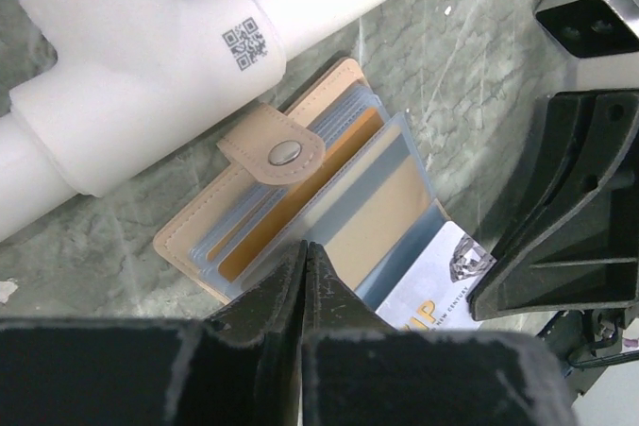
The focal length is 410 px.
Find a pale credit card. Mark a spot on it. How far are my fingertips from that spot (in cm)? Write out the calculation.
Where the fingertips would meet: at (307, 249), depth ≈ 14.9 cm
Pale credit card: at (424, 305), depth ≈ 20.5 cm
Ahead = object depth - fingertip depth = 20.5 - 14.9 = 5.6 cm
Right of the fingertips ≈ 5.6 cm
Down from the fingertips ≈ 3.5 cm
Straight-line distance = √(ahead² + right² + down²) = √(5.6² + 5.6² + 3.5²) = 8.7 cm
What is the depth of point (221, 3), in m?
0.106
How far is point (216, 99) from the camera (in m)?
0.114
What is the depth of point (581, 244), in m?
0.199
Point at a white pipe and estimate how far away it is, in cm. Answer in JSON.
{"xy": [151, 76], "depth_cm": 10.1}
